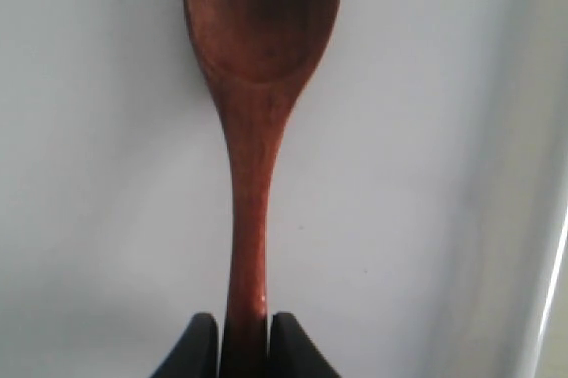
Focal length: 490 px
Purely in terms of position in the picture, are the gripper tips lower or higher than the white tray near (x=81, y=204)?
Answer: Lower.
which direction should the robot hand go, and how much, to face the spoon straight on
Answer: 0.4 centimeters to the right and 6.8 centimeters up.
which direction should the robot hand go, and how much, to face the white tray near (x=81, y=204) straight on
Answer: 4.7 centimeters to the left and 2.5 centimeters up.
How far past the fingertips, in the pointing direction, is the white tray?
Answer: 3.5 centimeters.
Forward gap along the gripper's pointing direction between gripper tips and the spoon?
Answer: 2.6 centimeters.
